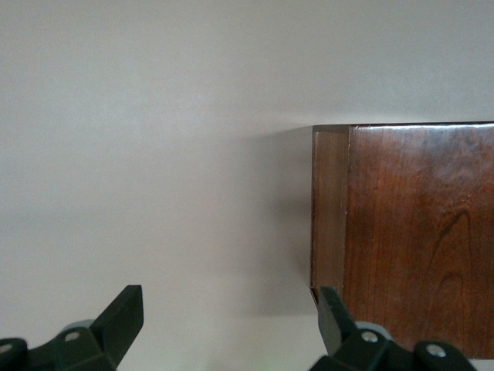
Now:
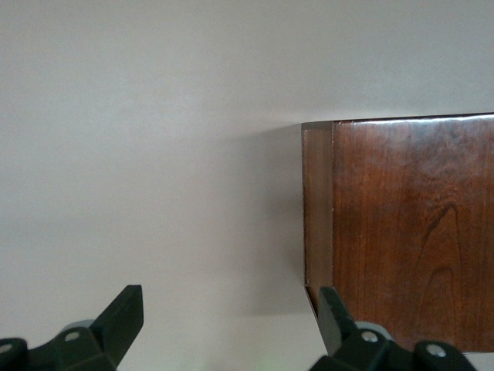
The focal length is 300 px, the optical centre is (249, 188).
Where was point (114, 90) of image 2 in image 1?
[127, 87]
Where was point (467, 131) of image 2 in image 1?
[482, 138]
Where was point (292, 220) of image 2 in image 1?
[300, 222]
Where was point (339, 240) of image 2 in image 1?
[351, 243]
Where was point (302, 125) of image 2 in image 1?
[314, 127]
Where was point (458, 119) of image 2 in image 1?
[474, 126]
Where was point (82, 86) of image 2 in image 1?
[95, 81]
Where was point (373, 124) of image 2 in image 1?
[390, 128]
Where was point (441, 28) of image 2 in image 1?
[455, 34]
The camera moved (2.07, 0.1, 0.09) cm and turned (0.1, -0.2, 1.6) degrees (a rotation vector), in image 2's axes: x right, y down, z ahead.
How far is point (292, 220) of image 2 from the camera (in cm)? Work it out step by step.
Match in image 1: (300, 222)
Lens distortion: small
With the camera's turn undone = (300, 222) rotated by (-0.1, 0.2, -1.6) degrees = (302, 221)
Parallax in x = 302 - 292 = 10 px
Pixels from centre = 302 - 249 = 53 px
Depth = (focal length * move right - pixels from centre * move ahead) / parallax = (300 * 2.07 - 53 * 0.09) / 10 = (621 - 4.77) / 10 = 616.23 / 10 = 61.6 cm
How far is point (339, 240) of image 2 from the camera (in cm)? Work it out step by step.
Match in image 1: (351, 243)
Lens distortion: small
With the camera's turn undone = (351, 243) rotated by (-0.1, 0.2, -1.6) degrees = (354, 241)
Parallax in x = 354 - 339 = 15 px
Pixels from centre = 354 - 249 = 105 px
Depth = (focal length * move right - pixels from centre * move ahead) / parallax = (300 * 2.07 - 105 * 0.09) / 15 = (621 - 9.45) / 15 = 611.55 / 15 = 40.8 cm
